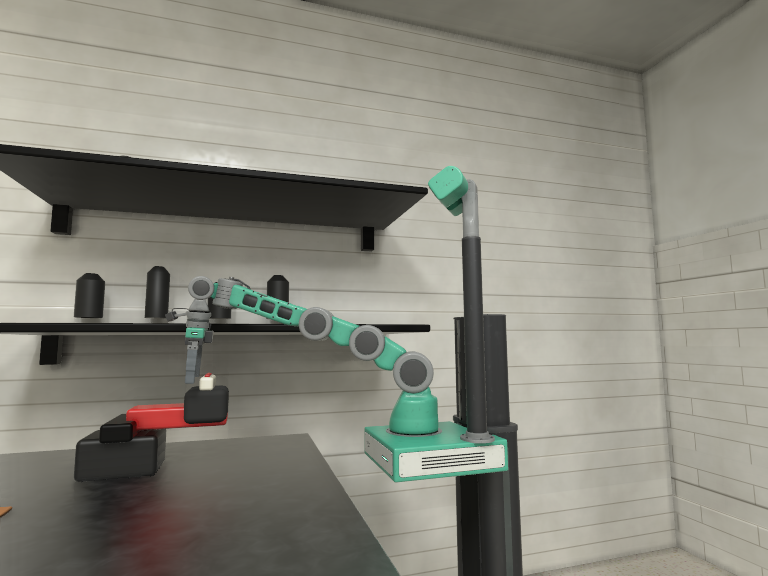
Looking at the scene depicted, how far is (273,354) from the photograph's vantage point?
6.877 feet

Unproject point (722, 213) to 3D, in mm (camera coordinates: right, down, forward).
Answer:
(1900, -418, 2471)

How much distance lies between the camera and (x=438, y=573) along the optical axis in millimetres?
2209

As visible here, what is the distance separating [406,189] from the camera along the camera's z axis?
1739 millimetres

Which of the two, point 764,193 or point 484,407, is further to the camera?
point 764,193

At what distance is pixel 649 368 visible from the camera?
9.019 ft

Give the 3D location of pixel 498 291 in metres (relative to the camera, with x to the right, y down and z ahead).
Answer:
(0.649, 0.020, 2.495)

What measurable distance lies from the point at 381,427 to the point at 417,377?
8.56 inches

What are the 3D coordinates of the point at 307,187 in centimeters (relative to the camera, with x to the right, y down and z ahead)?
(-29.2, -38.3, 167.8)

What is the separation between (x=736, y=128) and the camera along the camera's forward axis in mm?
2412

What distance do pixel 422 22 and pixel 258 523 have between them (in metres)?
2.612

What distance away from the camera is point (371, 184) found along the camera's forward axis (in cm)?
169.8

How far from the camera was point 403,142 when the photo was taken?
2.427m

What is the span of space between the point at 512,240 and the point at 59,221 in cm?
223.0

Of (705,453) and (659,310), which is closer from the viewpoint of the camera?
(705,453)

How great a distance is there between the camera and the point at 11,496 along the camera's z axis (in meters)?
1.068

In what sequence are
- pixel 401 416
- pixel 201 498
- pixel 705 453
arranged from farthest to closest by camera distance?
pixel 705 453, pixel 401 416, pixel 201 498

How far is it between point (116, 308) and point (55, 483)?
92.3 centimetres

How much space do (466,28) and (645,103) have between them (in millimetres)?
1379

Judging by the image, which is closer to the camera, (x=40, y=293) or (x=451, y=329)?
(x=40, y=293)

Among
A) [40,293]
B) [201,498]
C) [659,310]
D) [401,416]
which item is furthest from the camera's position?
[659,310]

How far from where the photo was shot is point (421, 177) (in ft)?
7.988

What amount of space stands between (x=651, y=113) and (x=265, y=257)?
2.685 meters
